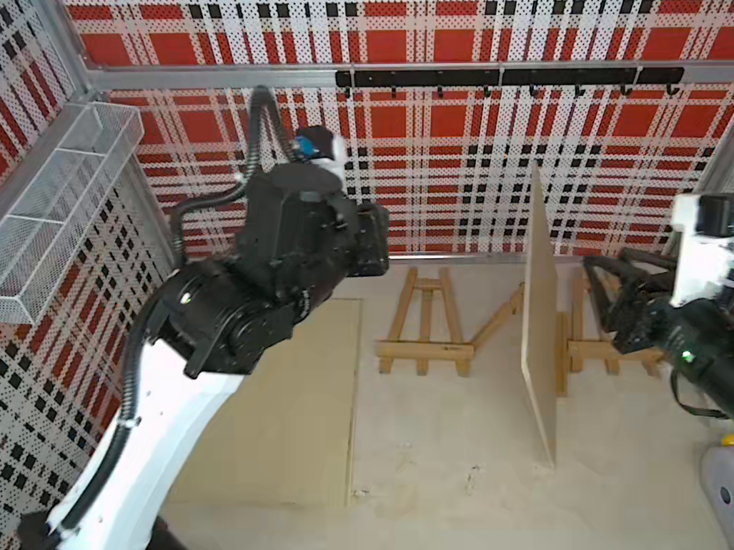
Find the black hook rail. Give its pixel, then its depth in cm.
(532, 78), 90.2 cm
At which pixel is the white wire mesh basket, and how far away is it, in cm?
(26, 259), 71.9 cm
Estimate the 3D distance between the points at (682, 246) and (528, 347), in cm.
28.2
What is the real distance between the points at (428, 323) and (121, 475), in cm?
78.9
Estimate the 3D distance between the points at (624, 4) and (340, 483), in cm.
91.0
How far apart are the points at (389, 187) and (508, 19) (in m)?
0.401
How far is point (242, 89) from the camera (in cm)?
95.2
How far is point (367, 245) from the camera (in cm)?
50.6
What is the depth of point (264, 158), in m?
1.066
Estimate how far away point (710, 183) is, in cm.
108.4
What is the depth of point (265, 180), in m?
0.380
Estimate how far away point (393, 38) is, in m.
0.885
